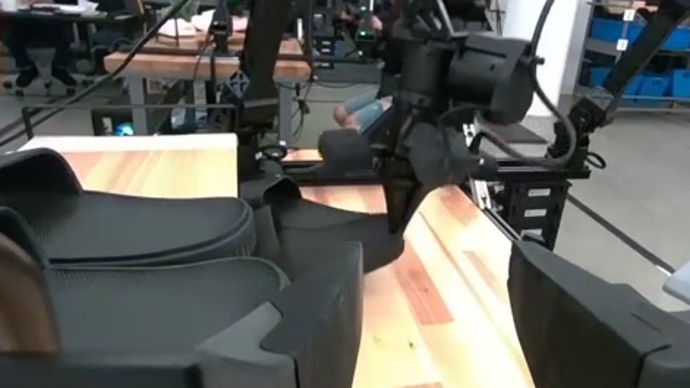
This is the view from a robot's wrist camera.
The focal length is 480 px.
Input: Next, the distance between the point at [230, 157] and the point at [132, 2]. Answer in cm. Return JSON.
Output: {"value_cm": 395.9}
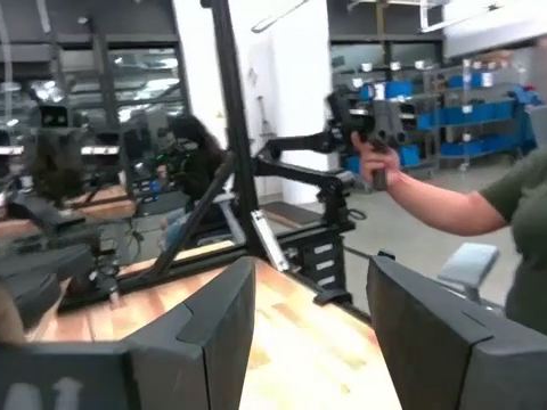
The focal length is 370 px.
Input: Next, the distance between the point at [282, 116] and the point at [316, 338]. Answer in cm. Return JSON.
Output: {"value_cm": 489.4}
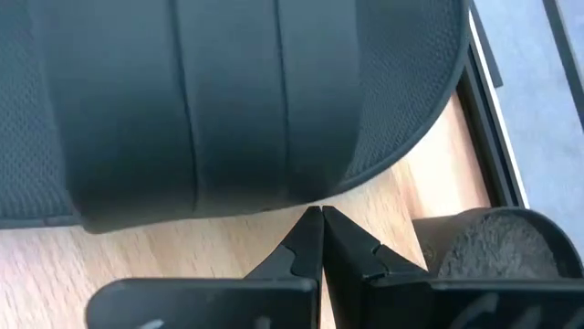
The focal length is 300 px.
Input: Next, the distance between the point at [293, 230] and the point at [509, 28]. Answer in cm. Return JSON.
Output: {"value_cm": 174.2}
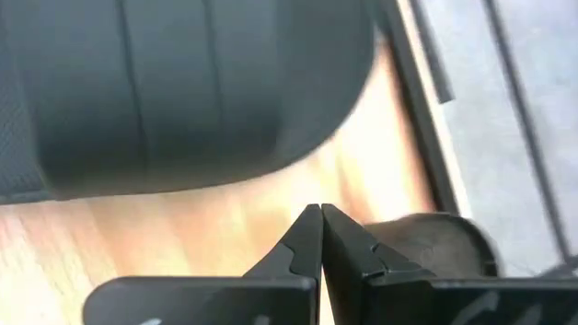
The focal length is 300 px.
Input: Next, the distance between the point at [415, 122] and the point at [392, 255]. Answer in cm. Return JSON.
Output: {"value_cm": 30.8}
